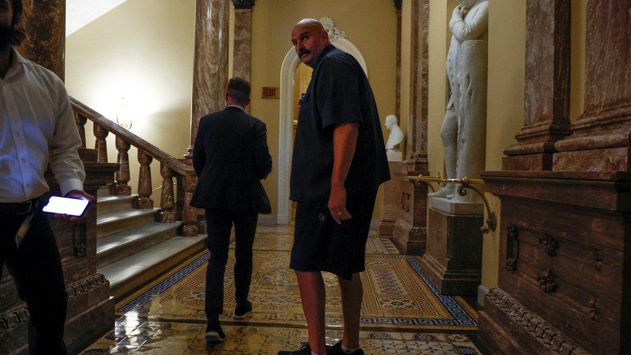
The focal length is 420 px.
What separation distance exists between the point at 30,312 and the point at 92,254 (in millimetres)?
1182

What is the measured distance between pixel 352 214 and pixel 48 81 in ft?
4.02

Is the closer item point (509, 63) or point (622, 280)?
point (622, 280)

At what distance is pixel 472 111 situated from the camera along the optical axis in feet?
11.6

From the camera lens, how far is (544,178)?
1.76 meters

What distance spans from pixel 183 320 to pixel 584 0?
9.35 ft

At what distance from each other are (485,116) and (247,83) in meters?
2.14

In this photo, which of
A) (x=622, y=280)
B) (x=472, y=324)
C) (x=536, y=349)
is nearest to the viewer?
(x=622, y=280)

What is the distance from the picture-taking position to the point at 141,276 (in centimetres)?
355

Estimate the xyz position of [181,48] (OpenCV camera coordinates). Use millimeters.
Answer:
(-2685, -2600, 8375)

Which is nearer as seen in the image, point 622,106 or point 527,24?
point 622,106

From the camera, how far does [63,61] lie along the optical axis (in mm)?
2467

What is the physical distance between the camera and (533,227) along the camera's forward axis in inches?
78.2

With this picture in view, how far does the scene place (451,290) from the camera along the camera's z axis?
3.48m

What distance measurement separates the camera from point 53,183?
2.06 m

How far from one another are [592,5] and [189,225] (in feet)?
15.4

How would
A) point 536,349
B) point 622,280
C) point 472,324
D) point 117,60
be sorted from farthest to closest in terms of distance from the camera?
point 117,60, point 472,324, point 536,349, point 622,280

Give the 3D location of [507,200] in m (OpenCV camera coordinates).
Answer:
(1.07, 0.13, 2.31)

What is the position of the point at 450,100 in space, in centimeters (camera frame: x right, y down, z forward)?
(126, -72, 390)

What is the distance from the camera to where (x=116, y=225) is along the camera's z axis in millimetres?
4270

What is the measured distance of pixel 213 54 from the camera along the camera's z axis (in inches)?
222

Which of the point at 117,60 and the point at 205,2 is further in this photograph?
the point at 117,60

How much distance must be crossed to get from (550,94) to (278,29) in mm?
6844
